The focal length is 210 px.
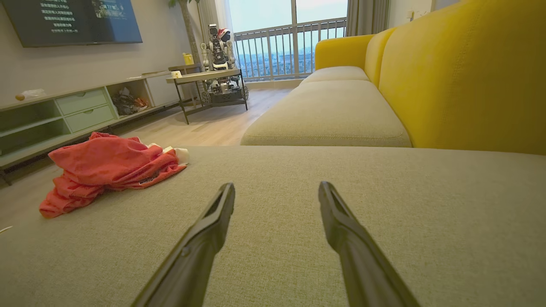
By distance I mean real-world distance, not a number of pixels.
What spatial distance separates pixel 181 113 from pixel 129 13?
123.5 centimetres

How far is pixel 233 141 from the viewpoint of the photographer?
5.489 ft

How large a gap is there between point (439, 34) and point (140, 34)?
3.144 metres

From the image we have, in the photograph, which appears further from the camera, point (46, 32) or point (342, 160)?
point (46, 32)

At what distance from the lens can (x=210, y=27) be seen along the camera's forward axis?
2.632 metres

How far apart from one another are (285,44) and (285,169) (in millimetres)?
3952

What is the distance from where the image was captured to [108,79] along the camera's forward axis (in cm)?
227.0

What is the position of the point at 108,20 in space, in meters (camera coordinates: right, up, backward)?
(-1.753, 1.610, -2.146)

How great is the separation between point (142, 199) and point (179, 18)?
3.808 meters

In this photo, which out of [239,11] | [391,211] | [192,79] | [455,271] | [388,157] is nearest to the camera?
[455,271]

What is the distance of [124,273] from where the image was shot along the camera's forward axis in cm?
24.1

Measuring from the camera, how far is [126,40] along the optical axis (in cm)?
235.2

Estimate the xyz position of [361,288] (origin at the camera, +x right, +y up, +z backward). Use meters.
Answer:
(0.026, -0.035, -0.062)

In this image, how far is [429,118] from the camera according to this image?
54.9 cm

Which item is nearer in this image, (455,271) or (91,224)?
(455,271)

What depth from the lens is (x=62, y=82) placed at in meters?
1.872

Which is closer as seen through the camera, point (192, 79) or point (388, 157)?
point (388, 157)

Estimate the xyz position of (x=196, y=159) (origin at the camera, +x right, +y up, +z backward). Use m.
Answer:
(-0.177, 0.027, -0.484)

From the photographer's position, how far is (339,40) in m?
2.469

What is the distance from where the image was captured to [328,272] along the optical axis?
20.7 centimetres

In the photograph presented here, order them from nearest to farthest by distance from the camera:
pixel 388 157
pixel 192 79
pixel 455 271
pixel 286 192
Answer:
pixel 455 271
pixel 286 192
pixel 388 157
pixel 192 79

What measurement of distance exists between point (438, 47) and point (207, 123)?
203.7 cm

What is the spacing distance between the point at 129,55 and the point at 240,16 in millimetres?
2167
